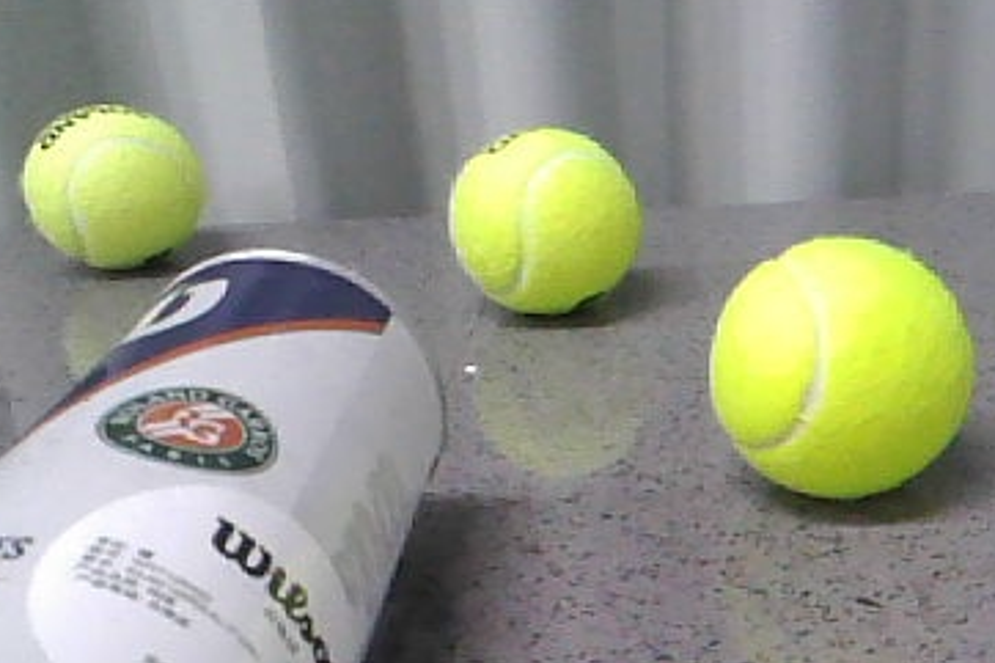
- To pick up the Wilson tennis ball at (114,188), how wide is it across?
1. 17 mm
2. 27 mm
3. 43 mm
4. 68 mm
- 4
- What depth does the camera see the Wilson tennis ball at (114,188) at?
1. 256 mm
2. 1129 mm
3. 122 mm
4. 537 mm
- 4
